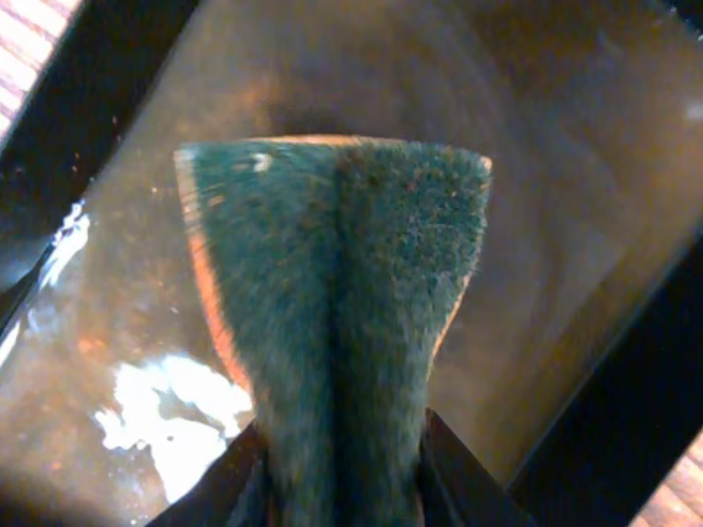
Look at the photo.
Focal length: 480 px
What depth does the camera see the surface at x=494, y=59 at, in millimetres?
Roughly 146 millimetres from the viewpoint.
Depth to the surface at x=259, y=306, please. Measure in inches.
Somewhere near 3.2 inches.
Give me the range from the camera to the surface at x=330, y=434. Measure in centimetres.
About 8.1 centimetres from the camera.
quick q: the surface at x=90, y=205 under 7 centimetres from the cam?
No.
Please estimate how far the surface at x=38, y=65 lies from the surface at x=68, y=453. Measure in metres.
It comes to 0.119 metres.
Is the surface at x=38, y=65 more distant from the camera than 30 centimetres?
No.
